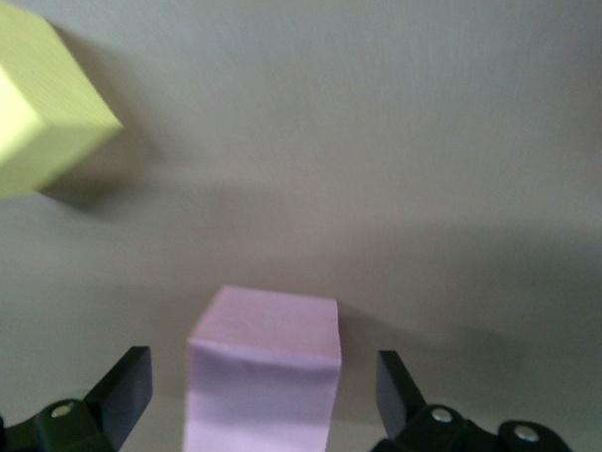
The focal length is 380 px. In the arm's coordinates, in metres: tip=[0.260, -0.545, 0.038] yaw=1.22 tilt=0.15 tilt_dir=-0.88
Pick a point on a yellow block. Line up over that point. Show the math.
Yellow block: pixel (19, 113)
Where the gripper would land: (264, 369)
Error right in the picture ≈ -0.082 m
Error up in the picture ≈ 0.108 m
Picture right, in the arm's axes = (cos(yaw), sin(yaw)) = (cos(1.22), sin(1.22)) = (0.344, 0.939)
Picture up, in the arm's axes = (-sin(yaw), cos(yaw)) = (-0.939, 0.344)
Move = error right * picture right + error up * picture up = -0.082 * (0.344, 0.939) + 0.108 * (-0.939, 0.344) = (-0.130, -0.040) m
New position = tip + move = (0.260, -0.545) + (-0.130, -0.040) = (0.130, -0.585) m
Distance to move = sqrt((-0.130)^2 + (-0.040)^2) = 0.136 m
Lined up before the move (within 0.02 m)? 0.136 >= 0.02, so no
